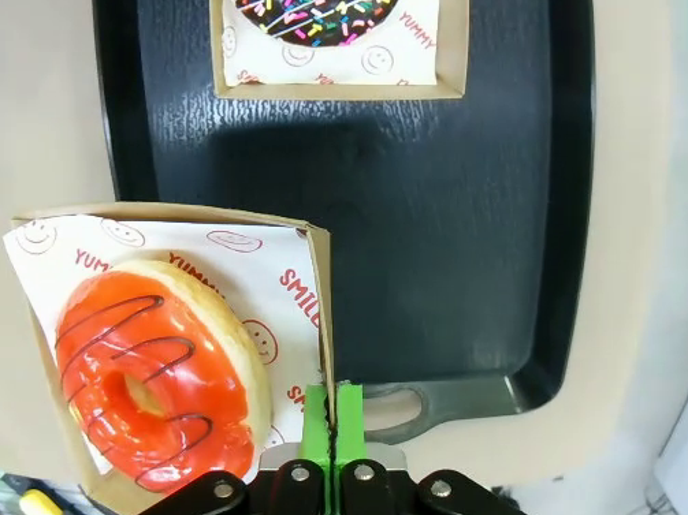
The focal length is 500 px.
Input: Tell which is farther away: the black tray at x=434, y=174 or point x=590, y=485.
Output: point x=590, y=485
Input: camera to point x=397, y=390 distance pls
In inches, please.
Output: 13.9 inches
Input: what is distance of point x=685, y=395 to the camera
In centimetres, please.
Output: 145.9 centimetres
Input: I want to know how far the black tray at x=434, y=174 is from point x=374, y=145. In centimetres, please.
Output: 4.1 centimetres
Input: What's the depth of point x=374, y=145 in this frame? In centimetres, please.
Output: 29.3 centimetres
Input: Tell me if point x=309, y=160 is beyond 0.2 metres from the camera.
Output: yes
